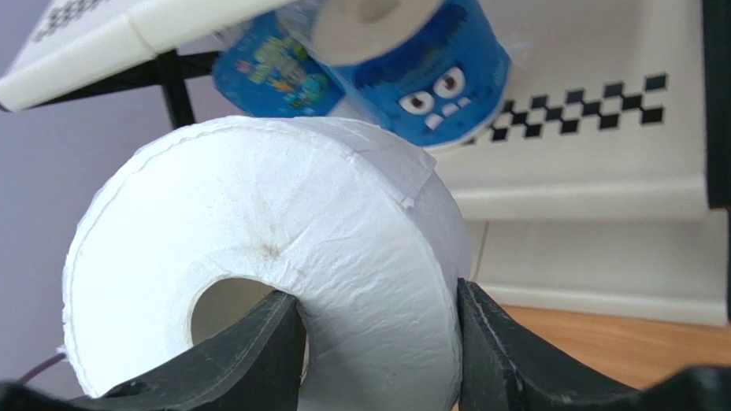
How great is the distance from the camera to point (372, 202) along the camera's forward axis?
0.120 m

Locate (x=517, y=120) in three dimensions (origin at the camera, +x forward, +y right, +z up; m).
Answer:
(0.356, 0.107, 0.059)

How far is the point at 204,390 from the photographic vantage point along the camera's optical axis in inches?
2.77

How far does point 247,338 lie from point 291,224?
3.6 cm

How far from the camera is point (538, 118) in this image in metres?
0.347

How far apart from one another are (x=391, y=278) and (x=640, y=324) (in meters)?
0.422

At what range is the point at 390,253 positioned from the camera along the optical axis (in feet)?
0.398

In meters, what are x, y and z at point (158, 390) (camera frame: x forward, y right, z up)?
(0.070, -0.029, -0.026)

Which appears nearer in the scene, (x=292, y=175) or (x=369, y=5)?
(x=292, y=175)

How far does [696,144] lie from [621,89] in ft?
0.211

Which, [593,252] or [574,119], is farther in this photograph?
[593,252]

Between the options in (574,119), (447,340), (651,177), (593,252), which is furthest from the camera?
(593,252)

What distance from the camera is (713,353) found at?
41.1 cm

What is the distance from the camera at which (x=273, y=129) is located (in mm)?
123

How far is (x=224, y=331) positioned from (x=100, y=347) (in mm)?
67

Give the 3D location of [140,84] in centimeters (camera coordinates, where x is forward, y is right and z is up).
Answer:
(52.6, -22.9, 12.3)

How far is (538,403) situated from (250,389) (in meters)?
0.049

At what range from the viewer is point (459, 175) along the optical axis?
0.361m

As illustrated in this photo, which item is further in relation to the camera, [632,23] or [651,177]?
[632,23]

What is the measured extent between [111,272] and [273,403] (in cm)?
6.4

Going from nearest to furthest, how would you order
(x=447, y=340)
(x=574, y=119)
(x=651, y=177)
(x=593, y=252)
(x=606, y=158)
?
(x=447, y=340)
(x=651, y=177)
(x=606, y=158)
(x=574, y=119)
(x=593, y=252)

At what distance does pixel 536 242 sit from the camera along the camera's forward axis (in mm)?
524

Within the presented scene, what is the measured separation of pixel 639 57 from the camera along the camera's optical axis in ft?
1.052
